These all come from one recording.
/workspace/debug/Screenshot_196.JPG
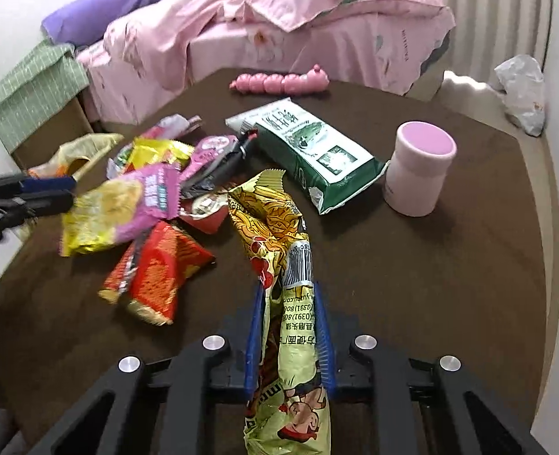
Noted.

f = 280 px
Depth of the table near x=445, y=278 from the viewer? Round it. 0.18 meters.
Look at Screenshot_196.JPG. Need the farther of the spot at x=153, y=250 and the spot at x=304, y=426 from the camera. The spot at x=153, y=250.
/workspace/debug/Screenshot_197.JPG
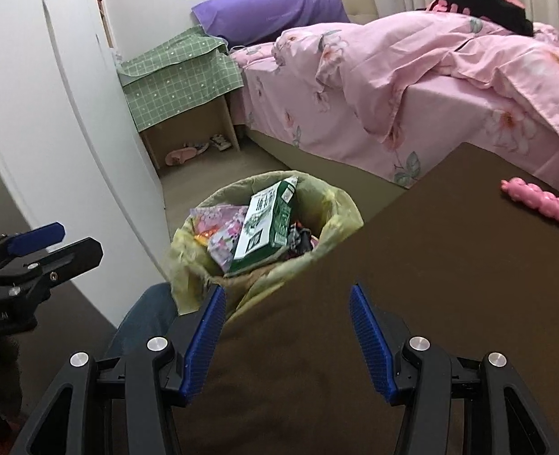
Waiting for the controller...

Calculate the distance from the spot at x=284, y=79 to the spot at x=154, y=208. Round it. 0.76 meters.
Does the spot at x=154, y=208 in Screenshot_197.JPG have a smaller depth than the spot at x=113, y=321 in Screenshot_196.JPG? No.
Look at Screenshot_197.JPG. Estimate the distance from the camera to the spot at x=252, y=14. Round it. 1.50 meters.
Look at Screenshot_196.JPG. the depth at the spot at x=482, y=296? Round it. 0.17 meters.
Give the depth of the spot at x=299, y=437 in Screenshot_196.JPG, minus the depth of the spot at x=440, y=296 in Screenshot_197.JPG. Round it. -0.12 meters.
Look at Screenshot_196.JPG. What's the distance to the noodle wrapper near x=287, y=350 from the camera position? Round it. 0.10 meters.
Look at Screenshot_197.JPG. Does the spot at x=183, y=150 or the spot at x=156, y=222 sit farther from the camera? The spot at x=183, y=150.
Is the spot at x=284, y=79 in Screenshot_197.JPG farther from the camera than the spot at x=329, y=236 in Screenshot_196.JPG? Yes.
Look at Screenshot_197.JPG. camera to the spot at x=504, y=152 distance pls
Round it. 0.35 meters.
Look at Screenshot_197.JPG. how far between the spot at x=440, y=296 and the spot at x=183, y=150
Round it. 1.96 meters.
